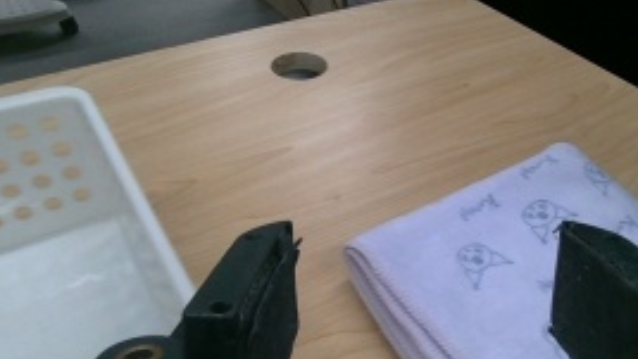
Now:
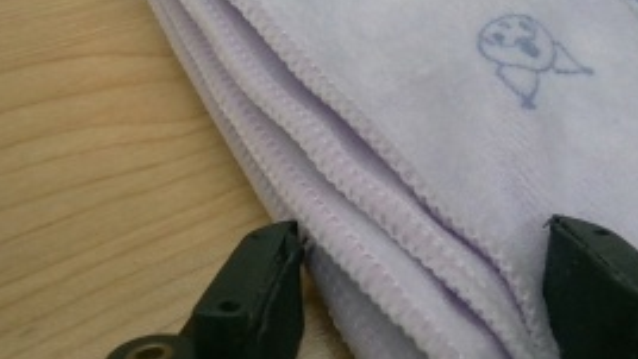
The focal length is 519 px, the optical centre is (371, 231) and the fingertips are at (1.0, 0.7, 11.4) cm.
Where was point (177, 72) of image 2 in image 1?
[382, 341]
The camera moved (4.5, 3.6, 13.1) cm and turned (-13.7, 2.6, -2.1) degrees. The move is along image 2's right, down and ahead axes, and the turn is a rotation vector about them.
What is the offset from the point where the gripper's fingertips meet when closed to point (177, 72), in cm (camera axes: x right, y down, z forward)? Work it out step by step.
Same point in image 1: (382, 341)
Lens distortion: small
With the camera's turn undone = (382, 341) rotated by (13.7, -2.6, 2.1) degrees = (357, 215)
Parallax in x = 357 - 177 = 180 px
Pixels from centre = 357 - 371 = -14 px
Depth = (focal length × move right - pixels from centre × move ahead) / parallax = (519 × 4.5 - (-14) × 13.1) / 180 = (2335.5 - (-183.4)) / 180 = 2518.9 / 180 = 14.0 cm
Right of the camera = (x - centre x) × depth / focal length = (177 - 371) × 14.0 / 519 = -5.2 cm
Down from the camera = (y - centre y) × depth / focal length = (72 - 231) × 14.0 / 519 = -4.3 cm
From the fingertips = (right, down, depth) - fingertips = (-5.2, -4.3, 14.0) - (1.0, 0.7, 11.4) = (-6.2, -5.0, 2.6) cm
Between the fingers? no
